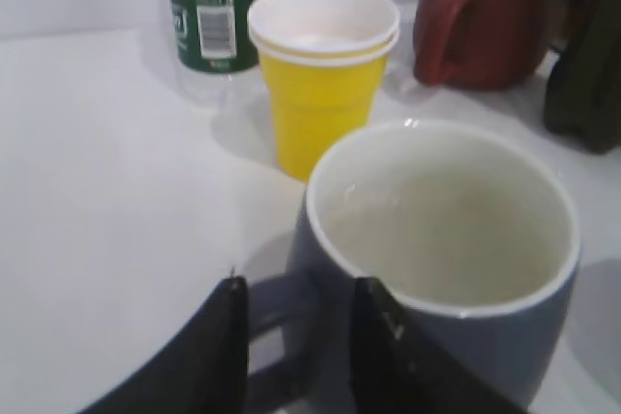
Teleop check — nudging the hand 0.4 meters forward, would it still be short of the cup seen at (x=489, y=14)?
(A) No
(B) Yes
A
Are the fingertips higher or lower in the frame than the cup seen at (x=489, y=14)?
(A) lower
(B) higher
A
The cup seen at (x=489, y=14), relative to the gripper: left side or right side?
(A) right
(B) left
A
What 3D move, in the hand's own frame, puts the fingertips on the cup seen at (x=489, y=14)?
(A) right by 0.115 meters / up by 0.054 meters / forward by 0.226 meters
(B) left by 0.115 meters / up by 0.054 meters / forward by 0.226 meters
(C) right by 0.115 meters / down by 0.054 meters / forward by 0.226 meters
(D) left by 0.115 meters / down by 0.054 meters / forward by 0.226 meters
A
